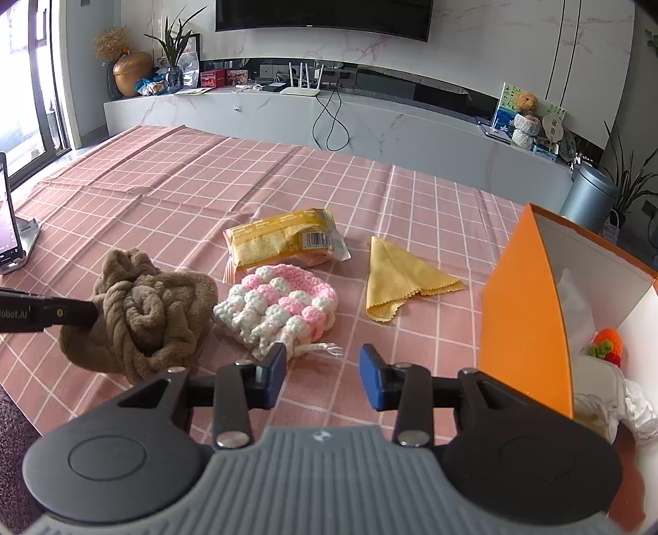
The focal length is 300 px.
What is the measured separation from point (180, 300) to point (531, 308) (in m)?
0.248

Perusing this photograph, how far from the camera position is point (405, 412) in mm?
67

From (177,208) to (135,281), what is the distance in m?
0.198

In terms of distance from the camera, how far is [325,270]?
12.27 inches

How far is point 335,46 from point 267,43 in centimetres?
41.8

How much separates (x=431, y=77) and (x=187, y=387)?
1.718 metres

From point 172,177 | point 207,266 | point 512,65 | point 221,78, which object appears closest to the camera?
point 207,266

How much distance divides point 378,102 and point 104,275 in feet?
4.939

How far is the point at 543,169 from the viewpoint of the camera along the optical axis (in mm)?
1160

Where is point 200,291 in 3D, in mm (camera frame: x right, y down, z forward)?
(-97, 11, 229)

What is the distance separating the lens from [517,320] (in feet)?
0.624

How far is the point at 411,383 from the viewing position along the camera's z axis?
3.26 inches

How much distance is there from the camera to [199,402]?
0.081 m

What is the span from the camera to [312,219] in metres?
0.311

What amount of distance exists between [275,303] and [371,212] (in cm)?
21.6

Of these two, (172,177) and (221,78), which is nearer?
(172,177)

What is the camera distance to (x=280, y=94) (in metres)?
1.362

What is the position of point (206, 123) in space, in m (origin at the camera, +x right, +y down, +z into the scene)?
(-0.697, -0.913, 1.573)

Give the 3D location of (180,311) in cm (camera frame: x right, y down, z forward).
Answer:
(-10.3, 2.4, 20.3)

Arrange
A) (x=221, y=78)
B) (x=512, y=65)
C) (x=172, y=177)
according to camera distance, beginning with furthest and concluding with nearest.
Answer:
1. (x=221, y=78)
2. (x=512, y=65)
3. (x=172, y=177)

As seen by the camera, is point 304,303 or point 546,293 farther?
point 304,303

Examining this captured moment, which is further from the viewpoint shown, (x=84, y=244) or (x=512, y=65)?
(x=512, y=65)

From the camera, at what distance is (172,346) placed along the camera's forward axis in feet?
0.623
